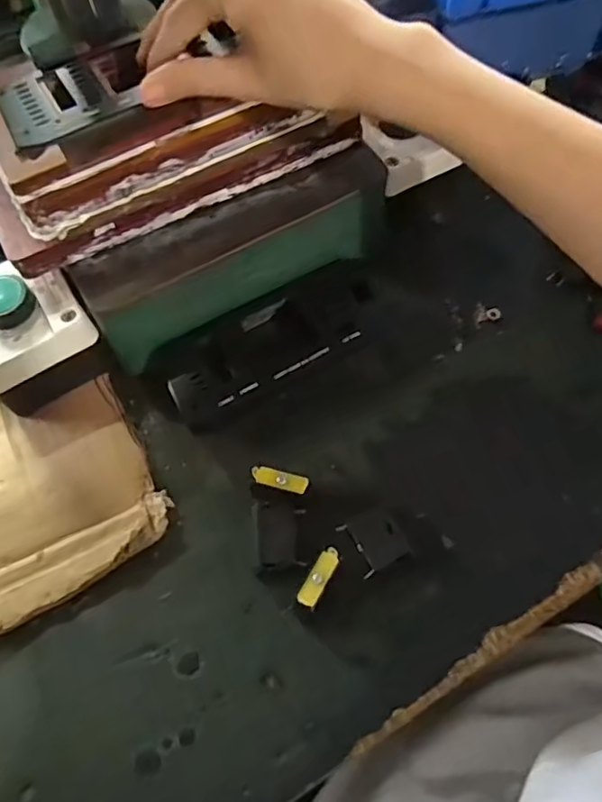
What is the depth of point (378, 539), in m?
0.306
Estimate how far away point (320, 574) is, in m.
0.288
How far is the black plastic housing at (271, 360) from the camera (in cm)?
35.9
